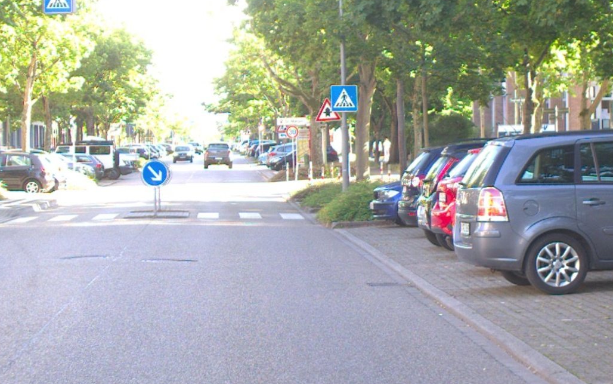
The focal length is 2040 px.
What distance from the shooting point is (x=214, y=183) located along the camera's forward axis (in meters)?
47.6

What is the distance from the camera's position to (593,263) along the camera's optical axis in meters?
20.4

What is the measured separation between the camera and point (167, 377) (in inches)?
556

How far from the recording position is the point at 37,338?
55.6 ft

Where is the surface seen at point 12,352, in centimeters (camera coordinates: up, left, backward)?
(-123, 228, -1579)

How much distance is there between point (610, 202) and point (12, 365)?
304 inches

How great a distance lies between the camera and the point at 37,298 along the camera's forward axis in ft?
70.4

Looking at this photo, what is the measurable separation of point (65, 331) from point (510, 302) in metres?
4.79

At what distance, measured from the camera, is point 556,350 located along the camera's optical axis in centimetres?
1544

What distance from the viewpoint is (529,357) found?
50.8 ft

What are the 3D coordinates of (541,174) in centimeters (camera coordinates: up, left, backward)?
(17, -235, -2046)

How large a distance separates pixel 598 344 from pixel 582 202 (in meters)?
4.71

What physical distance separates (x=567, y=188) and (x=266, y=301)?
3.24 meters

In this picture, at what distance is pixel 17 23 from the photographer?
66.6 m

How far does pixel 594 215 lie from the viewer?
804 inches

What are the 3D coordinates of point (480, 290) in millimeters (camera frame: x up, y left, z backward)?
(-1050, -1863, -21944)
